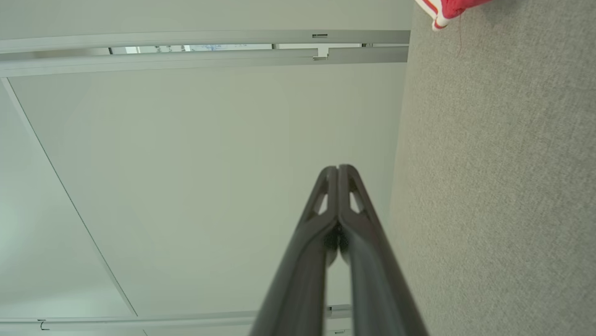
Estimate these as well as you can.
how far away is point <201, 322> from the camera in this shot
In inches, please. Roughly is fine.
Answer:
Its depth is about 49in.
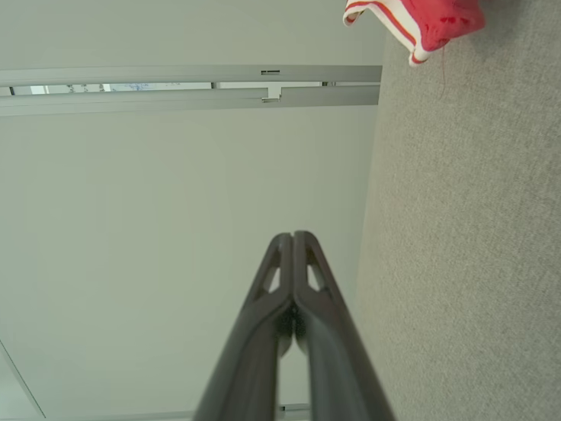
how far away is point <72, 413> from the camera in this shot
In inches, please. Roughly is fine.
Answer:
Its depth is about 45in.
